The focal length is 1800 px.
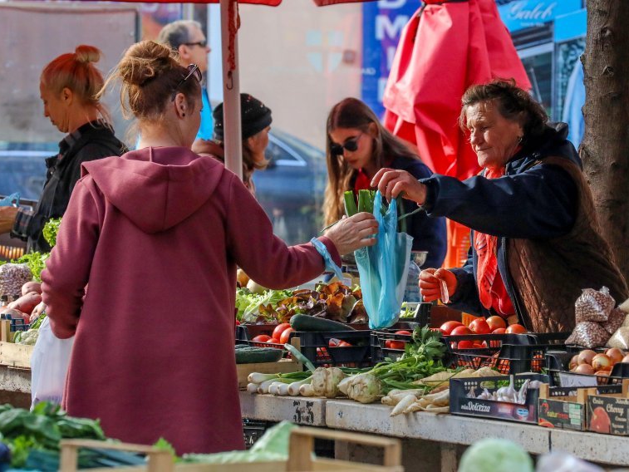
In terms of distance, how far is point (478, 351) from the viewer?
6.61 meters

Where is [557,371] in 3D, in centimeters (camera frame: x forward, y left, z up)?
(566, -76, -42)

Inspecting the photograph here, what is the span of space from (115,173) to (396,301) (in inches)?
81.5

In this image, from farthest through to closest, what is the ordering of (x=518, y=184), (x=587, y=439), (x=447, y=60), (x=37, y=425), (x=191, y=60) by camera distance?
(x=191, y=60)
(x=447, y=60)
(x=518, y=184)
(x=587, y=439)
(x=37, y=425)

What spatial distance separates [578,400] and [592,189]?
4.07m

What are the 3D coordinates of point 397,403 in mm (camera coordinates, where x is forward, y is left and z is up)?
(6071, -280, -564)

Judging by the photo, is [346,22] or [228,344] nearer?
[228,344]

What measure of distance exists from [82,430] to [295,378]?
3.10m

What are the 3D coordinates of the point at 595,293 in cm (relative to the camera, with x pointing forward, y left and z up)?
(668, -104, -21)

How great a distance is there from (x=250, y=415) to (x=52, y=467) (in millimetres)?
3246

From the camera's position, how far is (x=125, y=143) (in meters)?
7.07

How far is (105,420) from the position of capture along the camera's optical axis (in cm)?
526

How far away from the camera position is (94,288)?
5323 mm

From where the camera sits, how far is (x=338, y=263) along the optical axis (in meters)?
5.82

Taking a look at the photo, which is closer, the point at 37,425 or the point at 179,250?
the point at 37,425

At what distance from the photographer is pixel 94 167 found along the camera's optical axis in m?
5.44

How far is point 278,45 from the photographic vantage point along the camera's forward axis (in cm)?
1551

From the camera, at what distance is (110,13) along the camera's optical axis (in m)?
16.1

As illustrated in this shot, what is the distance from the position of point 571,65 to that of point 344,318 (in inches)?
203

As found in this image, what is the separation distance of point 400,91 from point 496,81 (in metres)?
3.63

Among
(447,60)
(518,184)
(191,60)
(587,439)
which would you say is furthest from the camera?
(191,60)

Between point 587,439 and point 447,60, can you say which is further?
point 447,60

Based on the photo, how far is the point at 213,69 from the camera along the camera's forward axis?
50.8 ft
